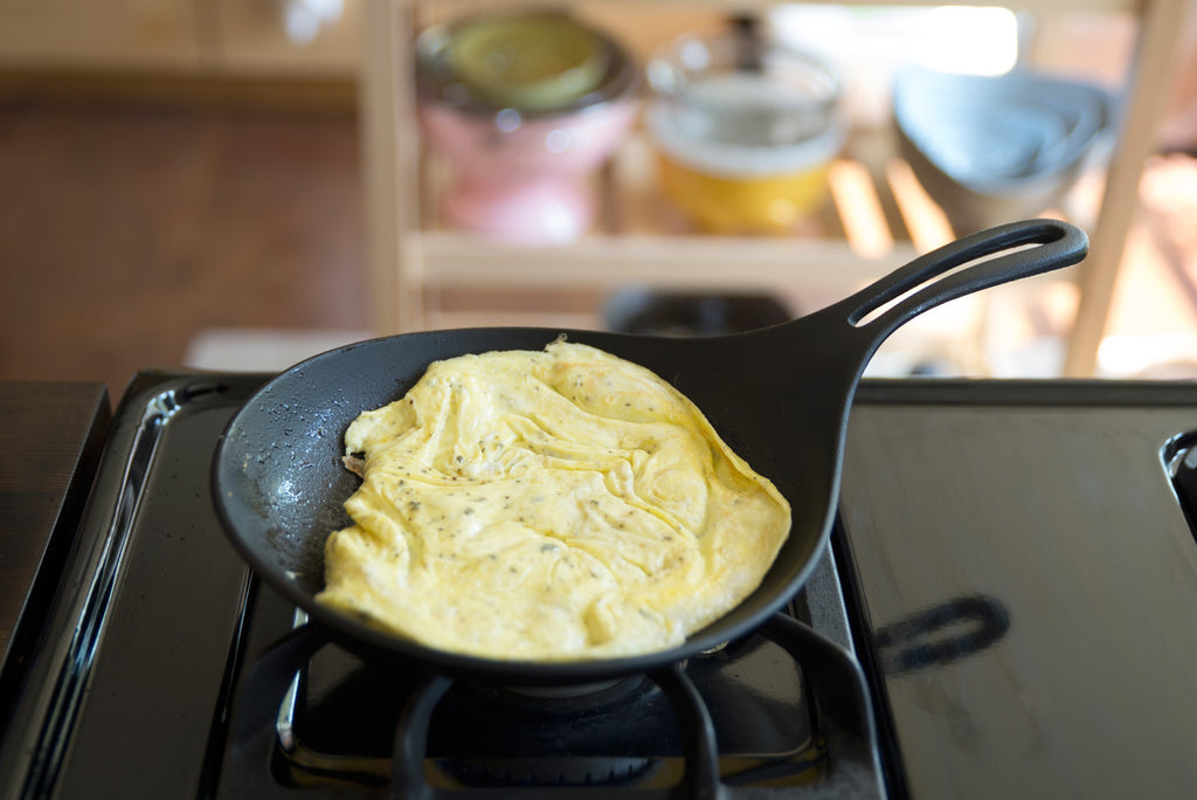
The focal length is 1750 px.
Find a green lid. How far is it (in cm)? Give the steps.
Location: (530, 59)
Opposite edges: (452, 54), (607, 64)
Size in pixels = √((607 − 452)² + (64 − 54)²) = 155 px
True size ≈ 12.3 cm
Distance from the camera = focal length × true size / size in pixels = 1750 × 12.3 / 155 = 138.9 cm
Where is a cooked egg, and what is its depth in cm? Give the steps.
Location: (548, 509)
Opposite edges: (347, 509), (789, 516)
Size in pixels = √((789 − 347)² + (516 − 509)²) = 442 px
True size ≈ 20.8 cm
Distance from the camera = focal length × true size / size in pixels = 1750 × 20.8 / 442 = 82.4 cm
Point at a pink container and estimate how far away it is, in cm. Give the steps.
Location: (521, 142)
Opposite edges: (443, 27), (589, 226)
Size in pixels = √((589 − 443)² + (226 − 27)²) = 247 px
True size ≈ 19.4 cm
Distance from the camera = focal length × true size / size in pixels = 1750 × 19.4 / 247 = 137.4 cm
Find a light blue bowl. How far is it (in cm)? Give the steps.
Location: (996, 139)
Opposite edges: (898, 139), (1101, 142)
Size in pixels = √((1101 − 898)² + (142 − 139)²) = 203 px
True size ≈ 16.4 cm
Distance from the camera = focal length × true size / size in pixels = 1750 × 16.4 / 203 = 141.4 cm
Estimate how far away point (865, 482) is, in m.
0.87
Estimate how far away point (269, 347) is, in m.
1.60
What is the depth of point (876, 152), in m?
1.50
